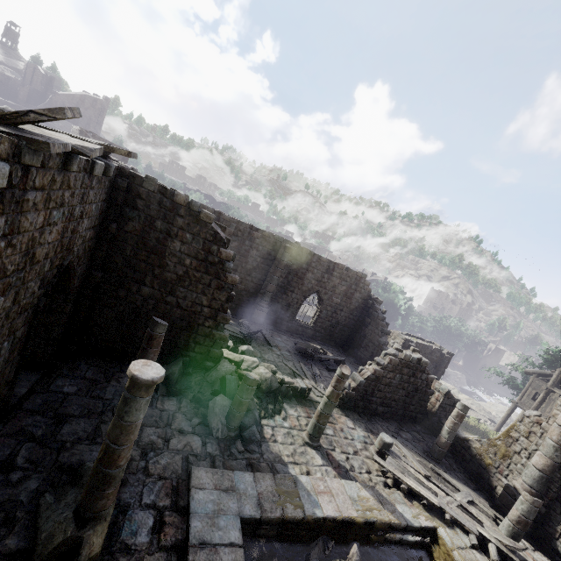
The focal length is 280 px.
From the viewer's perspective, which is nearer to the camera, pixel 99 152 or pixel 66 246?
pixel 99 152

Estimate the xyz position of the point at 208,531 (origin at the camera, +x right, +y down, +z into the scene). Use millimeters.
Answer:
(-1633, 5673, 6336)

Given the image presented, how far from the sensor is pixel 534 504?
984cm

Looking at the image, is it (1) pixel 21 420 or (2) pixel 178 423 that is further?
(2) pixel 178 423

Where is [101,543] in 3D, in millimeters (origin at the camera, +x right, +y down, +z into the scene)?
(-3353, 4910, 5246)

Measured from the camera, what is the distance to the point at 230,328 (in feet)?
56.2

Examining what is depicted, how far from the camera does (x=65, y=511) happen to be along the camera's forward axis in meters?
5.44

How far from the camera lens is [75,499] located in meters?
5.73

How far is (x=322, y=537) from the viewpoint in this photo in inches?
305

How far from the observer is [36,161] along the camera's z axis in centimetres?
467

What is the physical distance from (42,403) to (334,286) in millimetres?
19651

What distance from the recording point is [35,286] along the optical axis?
6.41 m

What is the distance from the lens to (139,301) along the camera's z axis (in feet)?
34.8

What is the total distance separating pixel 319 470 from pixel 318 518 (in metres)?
2.08

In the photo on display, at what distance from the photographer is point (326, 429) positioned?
12.5 metres

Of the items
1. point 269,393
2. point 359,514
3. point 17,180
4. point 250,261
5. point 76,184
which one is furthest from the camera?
point 250,261

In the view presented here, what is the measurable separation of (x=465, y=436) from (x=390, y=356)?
232 inches

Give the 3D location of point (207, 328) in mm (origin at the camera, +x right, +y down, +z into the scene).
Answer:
(-3040, 1984, 11648)

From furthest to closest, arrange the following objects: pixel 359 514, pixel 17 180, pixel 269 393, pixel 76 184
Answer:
pixel 269 393 > pixel 359 514 > pixel 76 184 > pixel 17 180

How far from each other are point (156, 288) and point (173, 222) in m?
2.61

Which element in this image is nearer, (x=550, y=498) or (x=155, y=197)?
(x=155, y=197)

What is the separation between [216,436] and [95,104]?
8725cm

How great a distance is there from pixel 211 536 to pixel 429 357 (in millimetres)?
27019
